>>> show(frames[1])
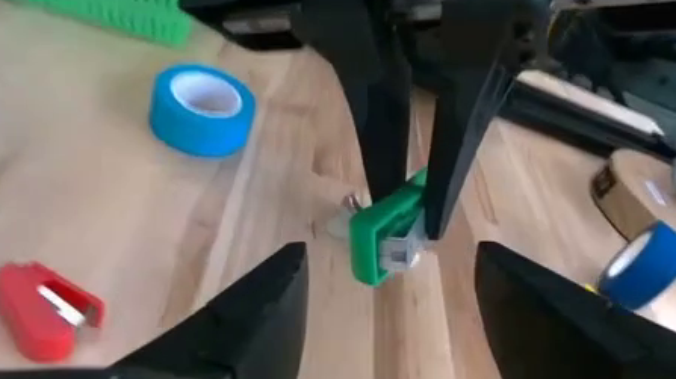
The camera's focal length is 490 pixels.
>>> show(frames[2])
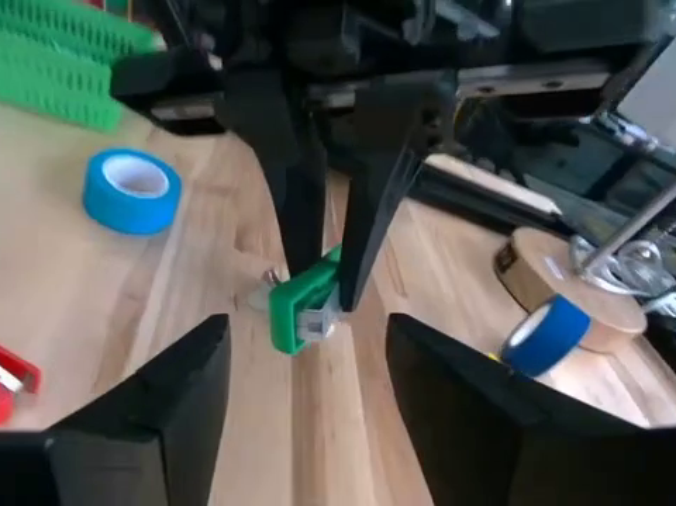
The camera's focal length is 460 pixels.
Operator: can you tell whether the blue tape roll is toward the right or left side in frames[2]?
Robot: left
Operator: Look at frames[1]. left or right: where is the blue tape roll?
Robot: left
